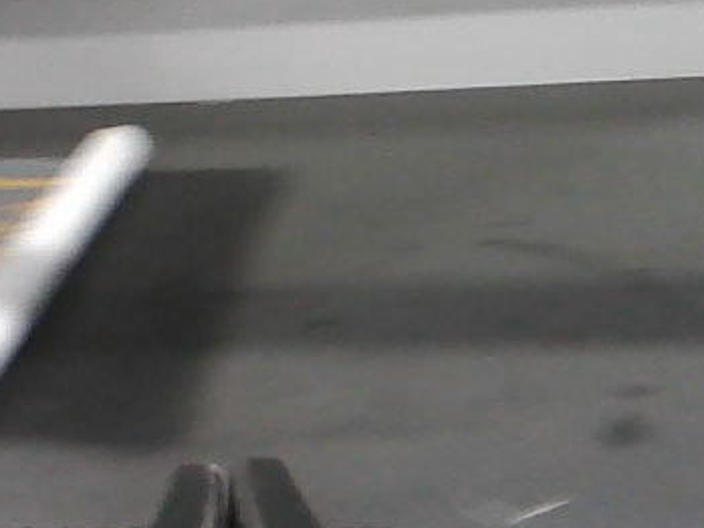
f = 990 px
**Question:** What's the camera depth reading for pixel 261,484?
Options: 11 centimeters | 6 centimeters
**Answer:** 11 centimeters

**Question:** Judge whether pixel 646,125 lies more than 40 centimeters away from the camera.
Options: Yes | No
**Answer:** Yes

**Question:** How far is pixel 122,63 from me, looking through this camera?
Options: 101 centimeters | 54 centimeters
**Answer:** 101 centimeters

